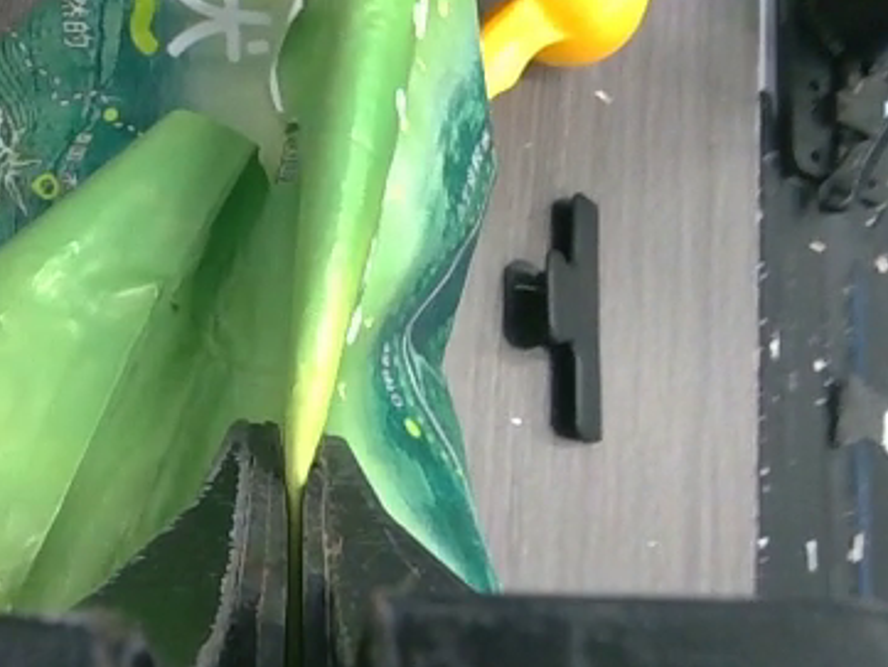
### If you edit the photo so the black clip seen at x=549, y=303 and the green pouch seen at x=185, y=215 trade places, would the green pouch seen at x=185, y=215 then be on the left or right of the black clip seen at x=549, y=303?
Right

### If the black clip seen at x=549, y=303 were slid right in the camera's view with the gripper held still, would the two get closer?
No

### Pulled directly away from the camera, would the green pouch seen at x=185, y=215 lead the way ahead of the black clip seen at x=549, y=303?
No

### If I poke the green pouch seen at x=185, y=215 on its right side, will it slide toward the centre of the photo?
No

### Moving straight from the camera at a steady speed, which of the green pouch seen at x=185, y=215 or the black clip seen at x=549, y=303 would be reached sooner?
The green pouch

